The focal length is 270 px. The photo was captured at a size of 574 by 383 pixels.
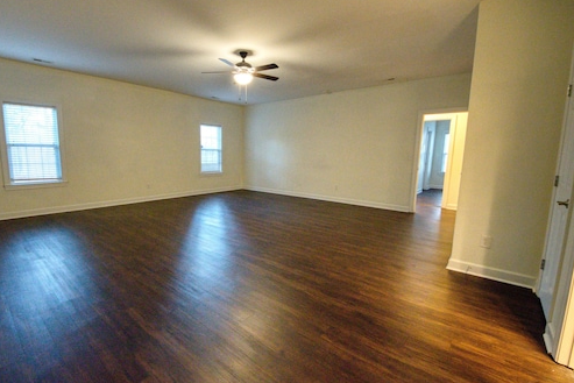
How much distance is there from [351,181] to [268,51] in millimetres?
3722

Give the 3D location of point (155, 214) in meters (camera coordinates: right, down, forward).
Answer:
(-2.54, 0.43, 4.82)

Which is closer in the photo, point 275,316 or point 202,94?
point 275,316

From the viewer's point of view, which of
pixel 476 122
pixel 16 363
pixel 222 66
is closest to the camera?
pixel 16 363

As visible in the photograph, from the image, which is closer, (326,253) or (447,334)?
(447,334)

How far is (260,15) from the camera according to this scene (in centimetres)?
272

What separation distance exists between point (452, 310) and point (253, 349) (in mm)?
1640

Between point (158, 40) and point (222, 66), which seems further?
point (222, 66)

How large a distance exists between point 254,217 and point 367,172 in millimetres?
2902

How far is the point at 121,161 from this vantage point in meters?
5.45

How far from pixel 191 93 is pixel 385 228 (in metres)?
5.41

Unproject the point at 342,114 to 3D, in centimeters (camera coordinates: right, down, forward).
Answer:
(125, -184, 645)

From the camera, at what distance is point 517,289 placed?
2762 millimetres

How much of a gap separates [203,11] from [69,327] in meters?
3.00

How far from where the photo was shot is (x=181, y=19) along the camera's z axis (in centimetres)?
270

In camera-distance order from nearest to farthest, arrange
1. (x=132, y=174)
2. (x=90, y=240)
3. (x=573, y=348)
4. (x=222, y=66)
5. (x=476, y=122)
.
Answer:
(x=573, y=348)
(x=476, y=122)
(x=90, y=240)
(x=222, y=66)
(x=132, y=174)

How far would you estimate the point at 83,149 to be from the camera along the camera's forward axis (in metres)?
4.82

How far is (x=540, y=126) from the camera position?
2569 mm

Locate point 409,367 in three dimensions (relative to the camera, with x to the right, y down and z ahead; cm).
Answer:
(69, 101, 167)

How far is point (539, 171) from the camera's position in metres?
2.63

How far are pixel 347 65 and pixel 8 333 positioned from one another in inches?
197

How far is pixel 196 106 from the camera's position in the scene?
681 cm

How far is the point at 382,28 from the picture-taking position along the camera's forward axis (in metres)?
3.13
